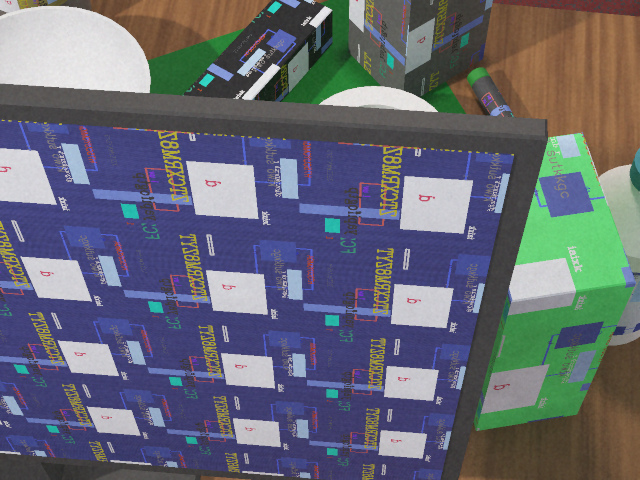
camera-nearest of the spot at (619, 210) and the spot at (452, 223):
the spot at (452, 223)
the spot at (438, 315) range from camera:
453 mm
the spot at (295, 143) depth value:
365 mm
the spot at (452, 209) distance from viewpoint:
389 mm
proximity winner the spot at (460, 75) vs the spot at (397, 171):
the spot at (397, 171)
